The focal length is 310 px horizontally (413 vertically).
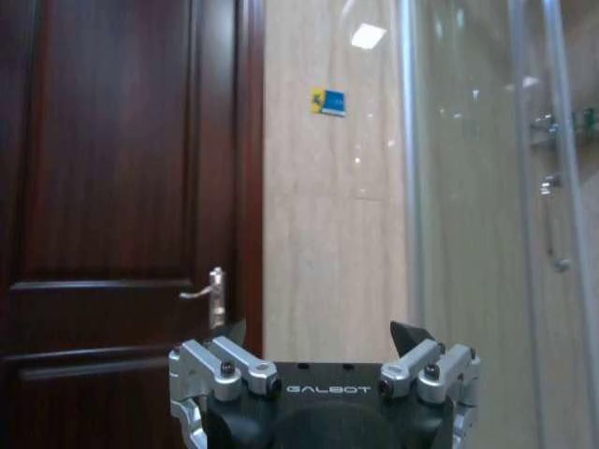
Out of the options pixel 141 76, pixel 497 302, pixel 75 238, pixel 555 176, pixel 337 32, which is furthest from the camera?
pixel 337 32

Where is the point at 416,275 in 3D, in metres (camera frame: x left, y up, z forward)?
(-0.373, -0.123, 1.011)

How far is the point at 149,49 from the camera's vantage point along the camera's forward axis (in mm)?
940

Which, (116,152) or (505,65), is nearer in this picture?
(505,65)

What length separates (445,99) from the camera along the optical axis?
0.989 metres

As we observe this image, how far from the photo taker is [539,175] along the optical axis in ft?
2.262

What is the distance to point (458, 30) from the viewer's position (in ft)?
3.151

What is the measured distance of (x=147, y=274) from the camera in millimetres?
881

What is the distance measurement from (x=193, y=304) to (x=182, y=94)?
49.1cm

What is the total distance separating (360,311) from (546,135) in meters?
0.586

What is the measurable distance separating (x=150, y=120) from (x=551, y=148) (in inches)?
41.62

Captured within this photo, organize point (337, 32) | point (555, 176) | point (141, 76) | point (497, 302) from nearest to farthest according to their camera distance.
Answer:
point (555, 176)
point (497, 302)
point (141, 76)
point (337, 32)

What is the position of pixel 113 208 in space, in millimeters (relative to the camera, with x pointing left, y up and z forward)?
(547, 38, 870)

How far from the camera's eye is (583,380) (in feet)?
2.014

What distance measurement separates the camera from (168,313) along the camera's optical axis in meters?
0.888

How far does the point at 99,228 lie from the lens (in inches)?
33.56

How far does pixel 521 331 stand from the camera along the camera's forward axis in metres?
0.704

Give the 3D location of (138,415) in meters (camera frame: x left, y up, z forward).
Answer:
(0.464, -0.398, 0.843)

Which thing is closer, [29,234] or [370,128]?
[29,234]

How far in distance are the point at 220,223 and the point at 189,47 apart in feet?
1.434

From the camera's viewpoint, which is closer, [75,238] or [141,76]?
[75,238]

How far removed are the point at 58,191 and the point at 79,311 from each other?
0.254 meters

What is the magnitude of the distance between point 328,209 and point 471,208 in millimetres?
409
